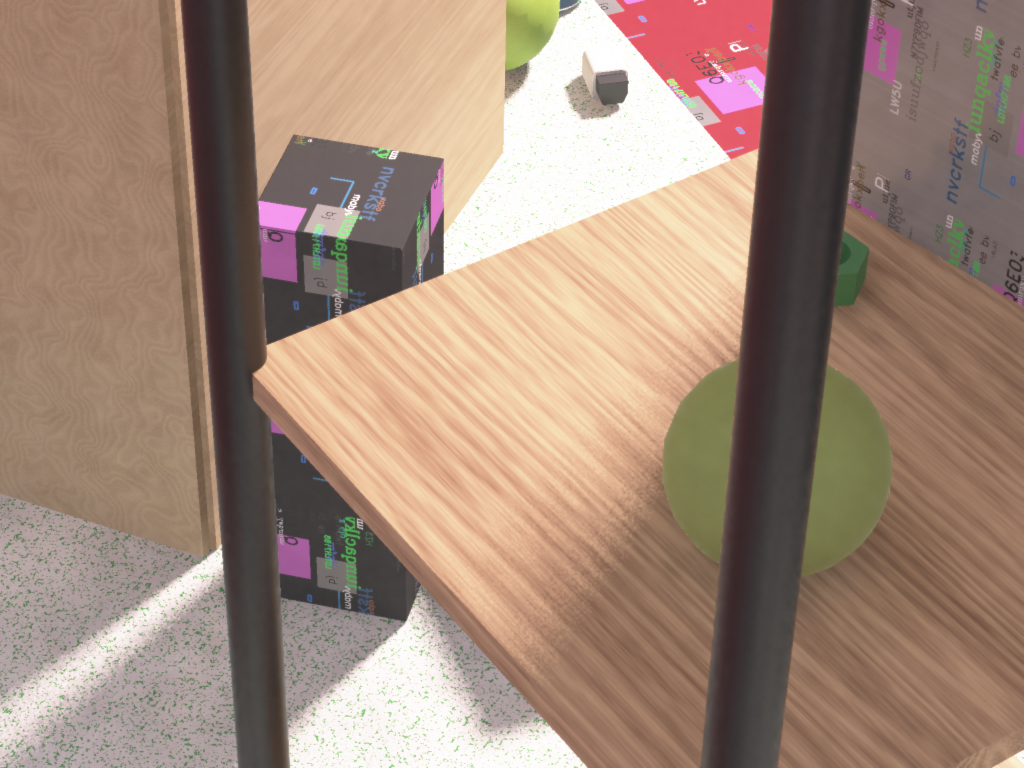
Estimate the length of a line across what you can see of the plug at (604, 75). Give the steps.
Physical span: about 2.5 cm
Endpoints: (584, 77), (627, 73)
Apparent span = sqrt((627 - 584)^2 + (77 - 73)^2) = 43 px
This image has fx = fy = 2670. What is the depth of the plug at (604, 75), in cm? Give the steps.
Depth = focal length * physical span / apparent span = 2670 * 2.5 / 43 = 155.2 cm
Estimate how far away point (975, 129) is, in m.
0.868
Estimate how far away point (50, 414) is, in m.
1.225
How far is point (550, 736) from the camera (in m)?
1.164
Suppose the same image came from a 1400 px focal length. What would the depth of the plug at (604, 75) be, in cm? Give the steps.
Depth = focal length * physical span / apparent span = 1400 * 2.5 / 43 = 81.4 cm
